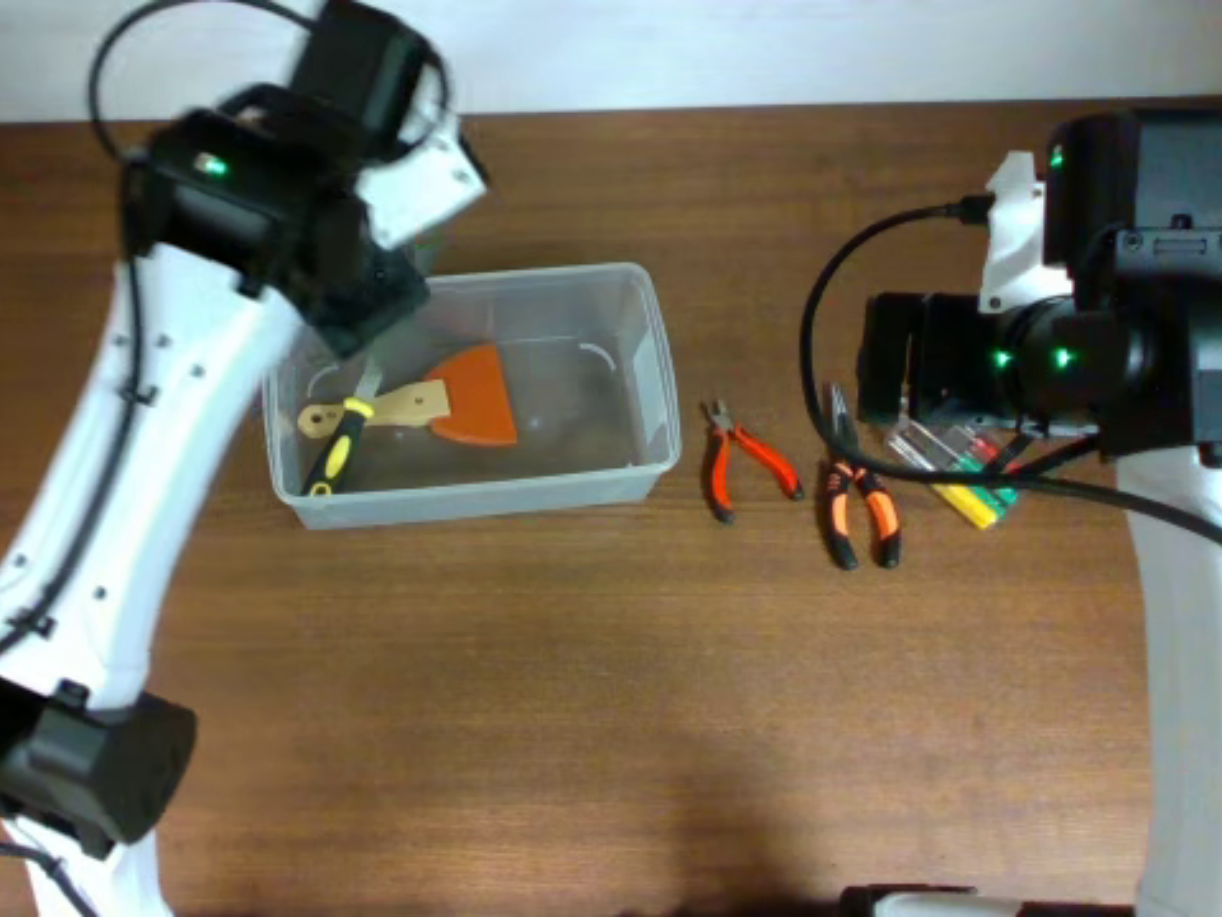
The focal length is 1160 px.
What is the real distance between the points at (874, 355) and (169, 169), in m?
0.36
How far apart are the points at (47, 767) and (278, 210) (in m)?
0.23
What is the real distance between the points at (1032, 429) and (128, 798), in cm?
46.1
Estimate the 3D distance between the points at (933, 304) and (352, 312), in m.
0.30
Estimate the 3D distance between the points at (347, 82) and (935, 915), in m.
0.52
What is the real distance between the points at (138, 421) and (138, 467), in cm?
1.8
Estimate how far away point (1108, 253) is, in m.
0.46
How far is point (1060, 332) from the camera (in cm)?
49.3
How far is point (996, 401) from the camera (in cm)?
56.2
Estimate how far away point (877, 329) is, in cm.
60.0
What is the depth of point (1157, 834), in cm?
42.3
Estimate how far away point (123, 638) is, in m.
0.44
